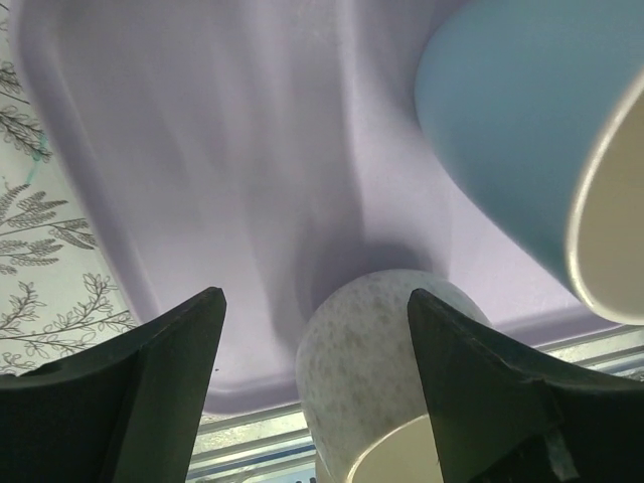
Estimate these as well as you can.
Query: What's the z-distance of the spot at (455, 429) from the camera, in millimetres? No need to be exact. Say it as you would aloud.
Result: ninety-nine millimetres
Query: From this vantage point, how far off is the spot at (396, 466), in millimetres? No need to be exact. Say it as you would aloud.
Result: one hundred eighty-five millimetres
Query: Judge whether the spot at (375, 417) lies more than 60 millimetres away from the camera. True or false?
Result: true
Query: How far does the camera sit from the spot at (544, 245), in millimetres? No need to be exact. Say it as you would aloud.
Result: eighty-four millimetres
Query: Judging from the image, how far is the spot at (624, 294) from the spot at (128, 184), in millimetres? No need to be exact. Say it as you would aloud.
Result: one hundred sixty-eight millimetres
Query: Of the spot at (457, 37) and the spot at (128, 184), which lies nearer to the camera?
Result: the spot at (457, 37)
Query: Length of the straight line joining the spot at (457, 37) and the spot at (396, 466), in millimetres? No need to be exact. Say it as you would aloud.
Result: one hundred eighty-one millimetres
